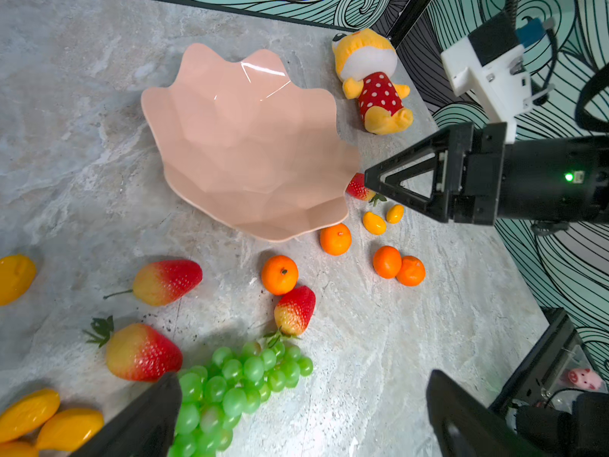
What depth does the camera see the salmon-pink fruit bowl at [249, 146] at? 356 mm
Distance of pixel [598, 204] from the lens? 167 mm
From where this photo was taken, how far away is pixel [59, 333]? 214 mm
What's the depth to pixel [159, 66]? 350 mm
